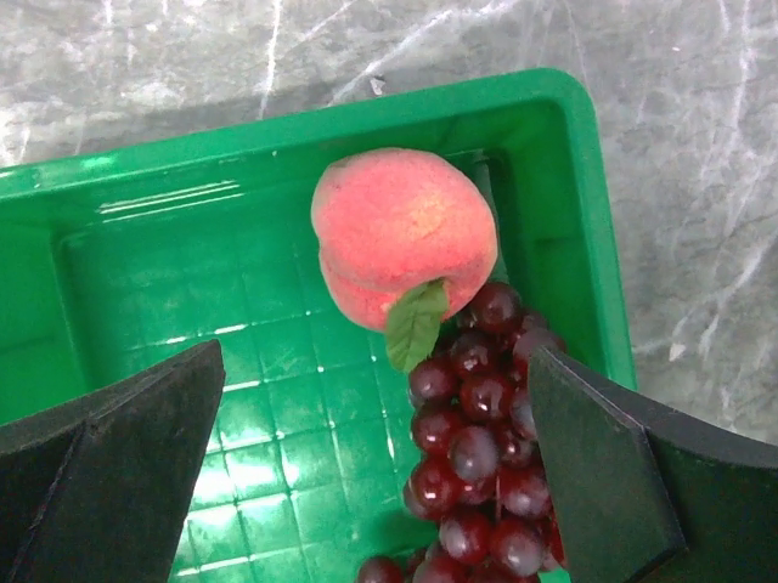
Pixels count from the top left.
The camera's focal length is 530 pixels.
Q: If this photo were rotated 360 degrees, which side would the green tray near (95, 260) be on, right or left?
A: Left.
Q: Suppose a sheet of paper hides the photo's left half. Would most of the green tray near (95, 260) be hidden?
A: Yes.
Q: Taking the top-left corner as the origin, which would have the maximum y pixel coordinate, the peach or the green leaf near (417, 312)?
A: The green leaf.
